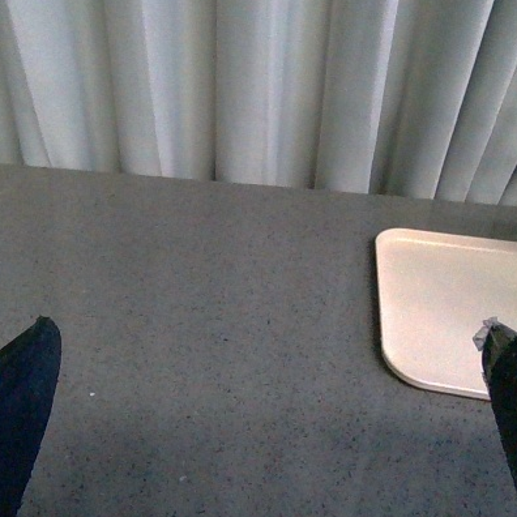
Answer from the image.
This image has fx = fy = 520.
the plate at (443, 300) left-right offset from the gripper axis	0.20 m right
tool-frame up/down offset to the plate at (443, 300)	0.24 m down
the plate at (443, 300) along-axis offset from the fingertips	0.31 m
